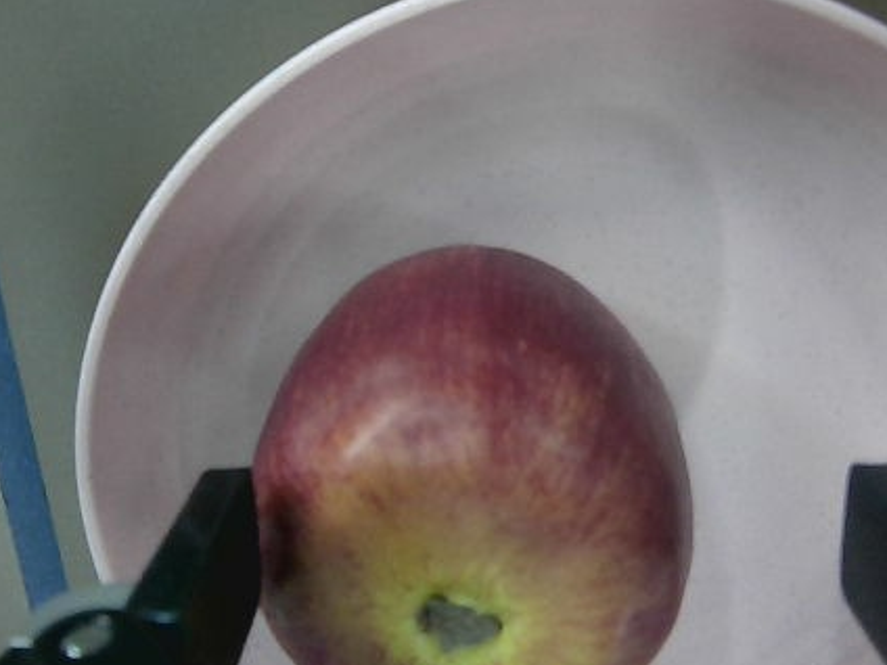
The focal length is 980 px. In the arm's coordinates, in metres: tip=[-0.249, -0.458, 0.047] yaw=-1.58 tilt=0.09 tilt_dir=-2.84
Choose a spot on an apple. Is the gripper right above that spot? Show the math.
Apple: at (471, 492)
Spot straight below the gripper: (547, 495)
Offset right in the image ≈ -0.012 m
Offset up in the image ≈ 0.013 m
Image right, in the arm's axes = (cos(yaw), sin(yaw)) = (cos(-1.58), sin(-1.58)) = (-0.009, -1.000)
Image up, in the arm's axes = (-sin(yaw), cos(yaw)) = (1.000, -0.009)
Move = offset right × image right + offset up × image up = -0.012 × (-0.009, -1.000) + 0.013 × (1.000, -0.009) = (0.013, 0.012) m
Target = tip + move = (-0.249, -0.458) + (0.013, 0.012) = (-0.236, -0.446) m
Distance to move = √(0.013² + 0.012²) = 0.018 m
Lined up (within 0.02 m)? 0.018 < 0.02, so yes
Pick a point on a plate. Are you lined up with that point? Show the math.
Plate: at (837, 285)
Spot straight below the gripper: (547, 495)
Offset right in the image ≈ 0.063 m
Offset up in the image ≈ 0.019 m
Image right, in the arm's axes = (cos(yaw), sin(yaw)) = (cos(-1.58), sin(-1.58)) = (-0.009, -1.000)
Image up, in the arm's axes = (-sin(yaw), cos(yaw)) = (1.000, -0.009)
Move = offset right × image right + offset up × image up = 0.063 × (-0.009, -1.000) + 0.019 × (1.000, -0.009) = (0.018, -0.063) m
Target = tip + move = (-0.249, -0.458) + (0.018, -0.063) = (-0.231, -0.521) m
Distance to move = √(0.018² + (-0.063)²) = 0.066 m
Lined up (within 0.02 m)? 0.066 ≥ 0.02, so no
